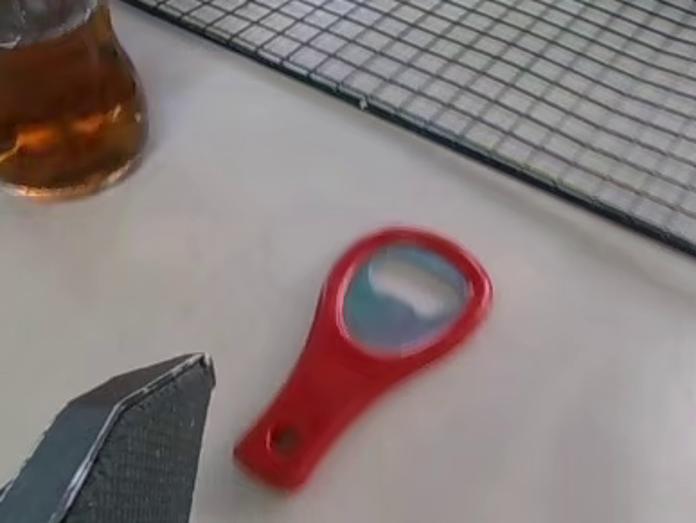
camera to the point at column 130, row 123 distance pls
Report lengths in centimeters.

The depth is 23.3 cm.

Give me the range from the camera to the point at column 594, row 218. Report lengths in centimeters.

The camera is 22.7 cm from the point at column 594, row 218.

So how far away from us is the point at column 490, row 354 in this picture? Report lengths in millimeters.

190 mm from the camera.

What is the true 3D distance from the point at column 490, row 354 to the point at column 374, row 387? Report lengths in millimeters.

Roughly 34 mm in a straight line.

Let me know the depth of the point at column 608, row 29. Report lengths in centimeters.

The depth is 29.8 cm.

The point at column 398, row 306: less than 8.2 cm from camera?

no

